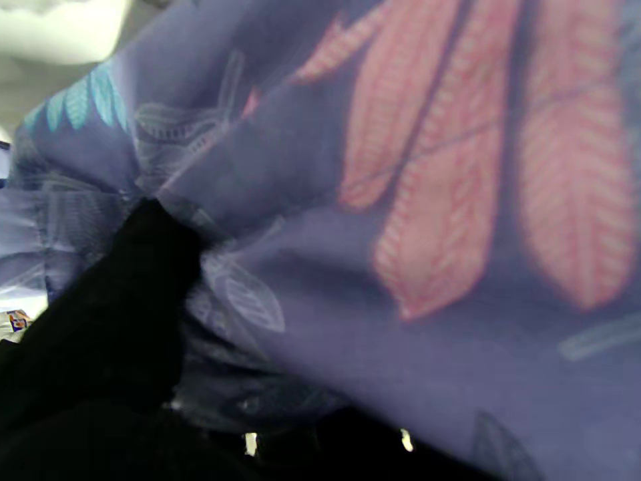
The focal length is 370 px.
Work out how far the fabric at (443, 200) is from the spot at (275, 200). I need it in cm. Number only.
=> 3.3
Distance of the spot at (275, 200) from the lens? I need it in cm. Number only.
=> 7.6
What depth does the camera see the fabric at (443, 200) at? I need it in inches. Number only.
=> 2.5
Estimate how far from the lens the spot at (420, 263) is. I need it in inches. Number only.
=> 2.5
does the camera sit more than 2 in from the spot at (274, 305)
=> Yes.
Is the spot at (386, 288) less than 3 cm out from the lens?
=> No.
